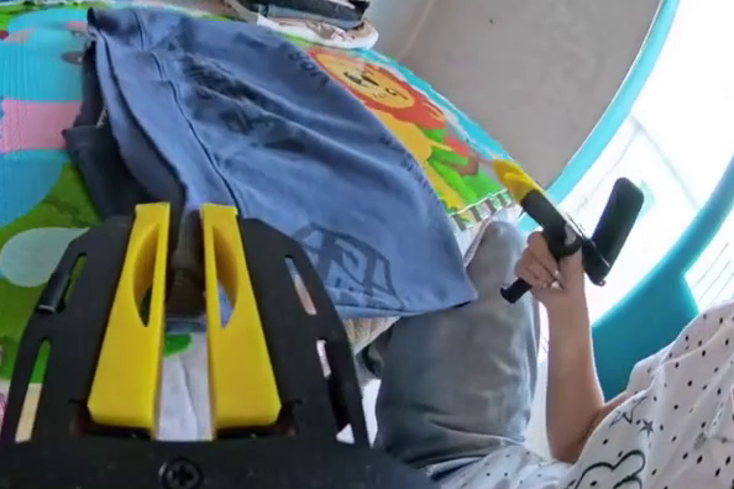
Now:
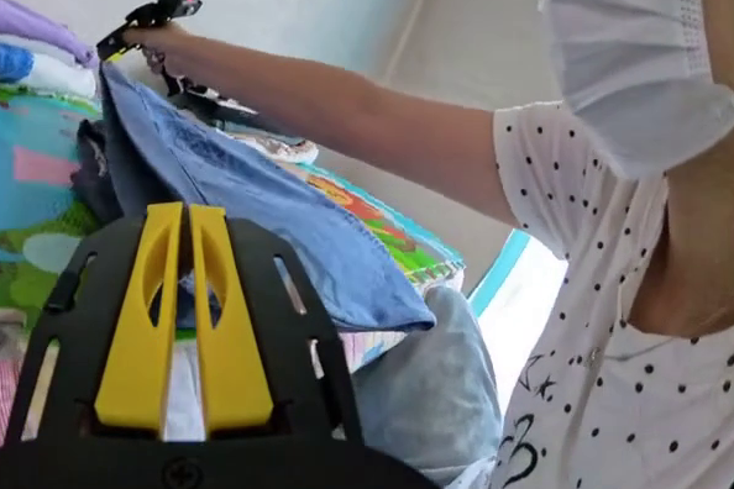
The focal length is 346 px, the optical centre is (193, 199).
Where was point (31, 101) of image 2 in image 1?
[36, 19]
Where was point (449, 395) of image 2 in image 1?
[491, 355]
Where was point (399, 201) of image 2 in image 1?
[468, 91]
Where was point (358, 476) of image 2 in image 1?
on the gripper
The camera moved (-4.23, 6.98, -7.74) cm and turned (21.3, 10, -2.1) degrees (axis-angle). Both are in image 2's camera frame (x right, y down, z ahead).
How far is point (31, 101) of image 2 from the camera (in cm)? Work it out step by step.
In image 1: (36, 19)
Lens distortion: too large to triangulate
Depth by eye ~ 64.5 cm
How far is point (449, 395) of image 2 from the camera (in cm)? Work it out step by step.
In image 1: (491, 355)
Lens distortion: too large to triangulate
Depth by eye ~ 42.3 cm
